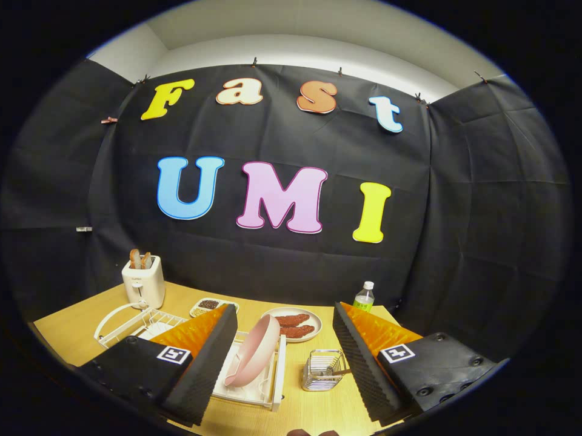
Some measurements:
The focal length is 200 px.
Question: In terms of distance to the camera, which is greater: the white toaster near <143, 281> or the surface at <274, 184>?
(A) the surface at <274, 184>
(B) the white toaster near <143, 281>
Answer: (A) the surface at <274, 184>

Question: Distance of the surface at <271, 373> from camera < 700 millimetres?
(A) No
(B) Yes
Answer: (B) Yes

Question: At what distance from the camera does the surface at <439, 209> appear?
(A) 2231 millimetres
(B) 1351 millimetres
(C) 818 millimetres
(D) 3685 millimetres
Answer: (C) 818 millimetres

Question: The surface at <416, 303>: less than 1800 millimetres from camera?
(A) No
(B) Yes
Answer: (B) Yes

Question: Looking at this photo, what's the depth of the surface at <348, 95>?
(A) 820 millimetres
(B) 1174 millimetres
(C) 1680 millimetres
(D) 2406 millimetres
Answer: (A) 820 millimetres

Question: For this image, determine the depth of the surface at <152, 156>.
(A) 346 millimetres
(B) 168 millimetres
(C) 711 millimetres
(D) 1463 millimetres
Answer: (C) 711 millimetres

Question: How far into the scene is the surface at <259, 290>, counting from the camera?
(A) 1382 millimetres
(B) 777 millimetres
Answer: (B) 777 millimetres

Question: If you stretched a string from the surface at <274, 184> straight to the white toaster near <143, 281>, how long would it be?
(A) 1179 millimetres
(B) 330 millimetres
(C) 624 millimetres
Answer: (C) 624 millimetres

